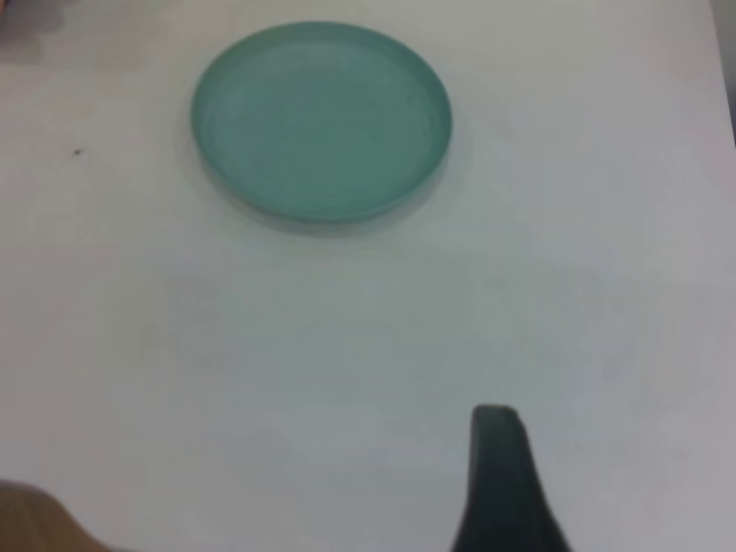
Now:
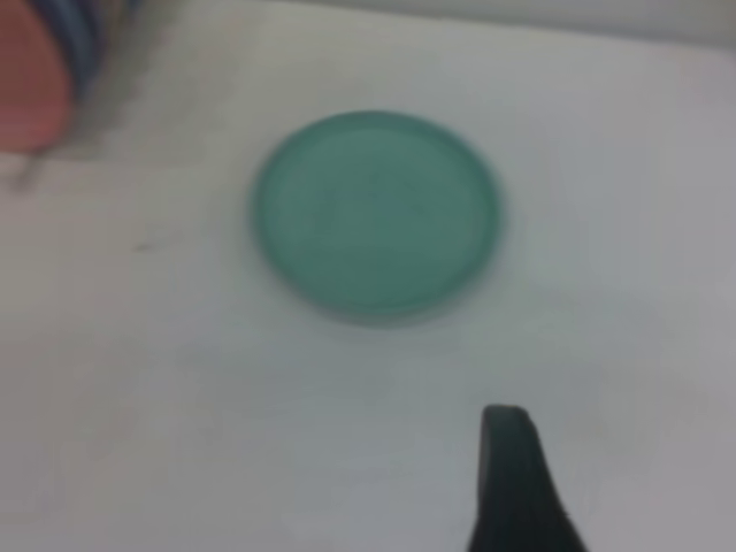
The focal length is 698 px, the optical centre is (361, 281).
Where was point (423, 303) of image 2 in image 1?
[367, 212]
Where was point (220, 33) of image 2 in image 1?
out of view
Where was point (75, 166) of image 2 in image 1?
[6, 68]
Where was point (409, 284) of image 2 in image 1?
[353, 195]
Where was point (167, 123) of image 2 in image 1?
[104, 29]
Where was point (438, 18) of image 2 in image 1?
out of view
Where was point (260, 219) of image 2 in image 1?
[202, 126]
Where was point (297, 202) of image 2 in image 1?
[240, 112]
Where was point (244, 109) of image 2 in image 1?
[186, 19]
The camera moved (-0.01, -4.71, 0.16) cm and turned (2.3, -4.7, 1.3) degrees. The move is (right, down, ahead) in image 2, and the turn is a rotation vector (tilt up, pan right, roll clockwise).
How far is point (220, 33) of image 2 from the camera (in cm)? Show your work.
Same point in image 1: out of view, so can't triangulate
Estimated depth ≈ 70.9 cm
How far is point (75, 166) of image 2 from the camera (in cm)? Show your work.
Same point in image 1: (6, 68)
Lens distortion: small
Corrected for the turn = (6, 68) rotated by (-2.3, 4.7, -1.3) degrees = (75, 113)
Disparity in y = 113 - 166 = -53 px
Pixels from centre = 113 - 281 = -168 px
Depth = (focal length × move down - pixels from centre × move ahead) / disparity = (698 × (-4.71) - (-168) × 0.16) / (-53) = (-3287.58 - (-26.88)) / (-53) = -3260.7 / (-53) = 61.5 cm
